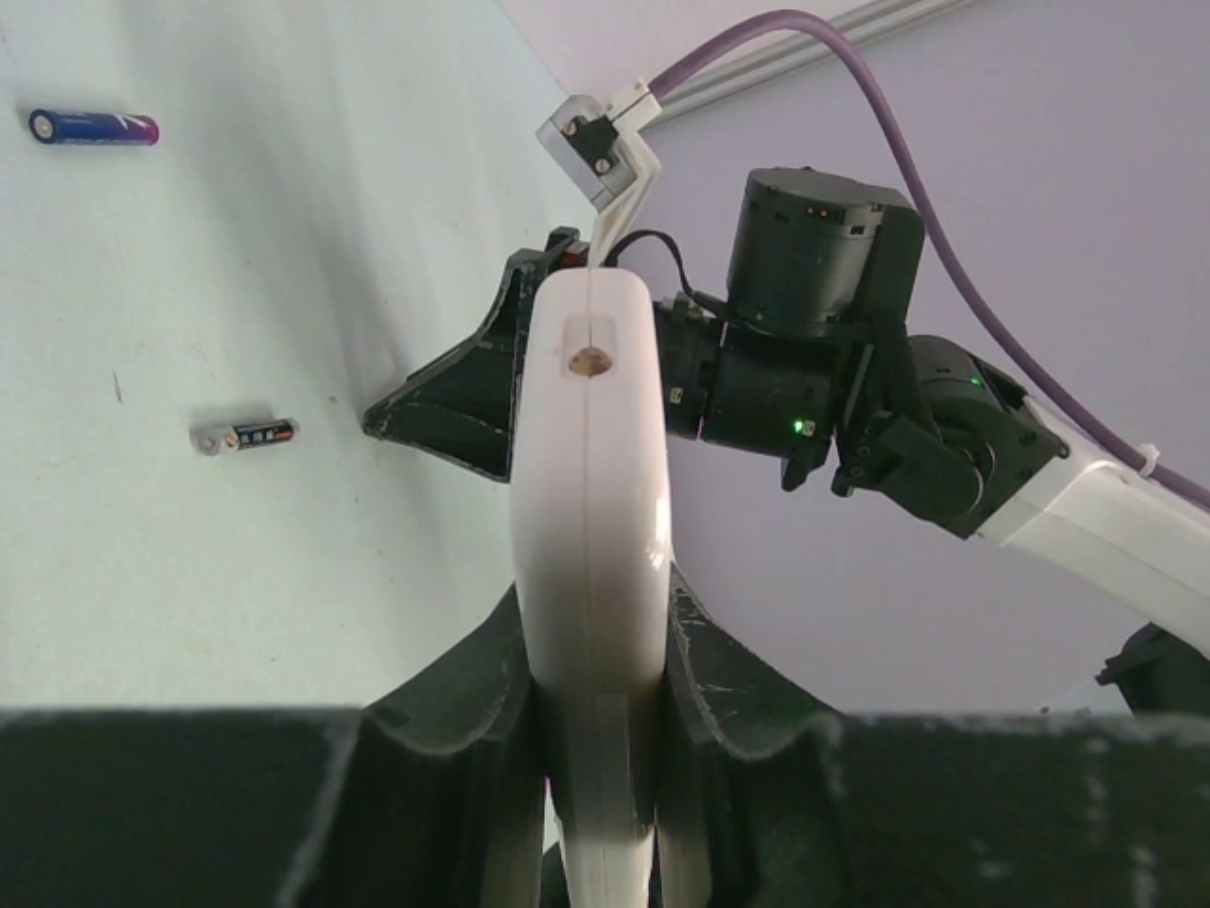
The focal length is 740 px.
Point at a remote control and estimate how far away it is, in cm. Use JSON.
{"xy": [590, 473], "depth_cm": 8.0}
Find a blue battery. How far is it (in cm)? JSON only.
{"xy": [91, 127], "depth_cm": 24.6}
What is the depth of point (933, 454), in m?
0.30
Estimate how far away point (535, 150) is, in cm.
69.7
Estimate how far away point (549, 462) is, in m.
0.08
